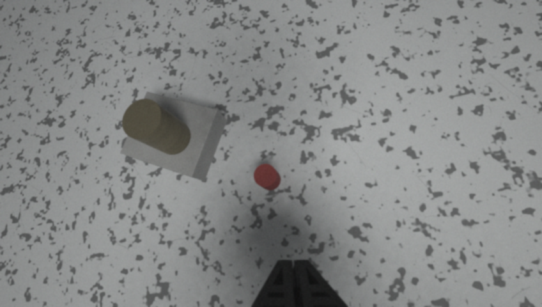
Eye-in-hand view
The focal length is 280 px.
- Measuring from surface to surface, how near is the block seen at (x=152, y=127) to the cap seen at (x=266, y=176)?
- 43 mm.
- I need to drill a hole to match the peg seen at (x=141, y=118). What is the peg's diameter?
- 27 mm.
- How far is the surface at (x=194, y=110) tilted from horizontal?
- 0°.
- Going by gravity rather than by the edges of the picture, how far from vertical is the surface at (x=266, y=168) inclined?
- 90°.
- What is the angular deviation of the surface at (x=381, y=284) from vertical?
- 90°.
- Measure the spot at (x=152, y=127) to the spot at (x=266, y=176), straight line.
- 81 mm.
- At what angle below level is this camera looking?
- 72°.
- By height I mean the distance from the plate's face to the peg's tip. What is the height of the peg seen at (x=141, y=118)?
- 41 mm.
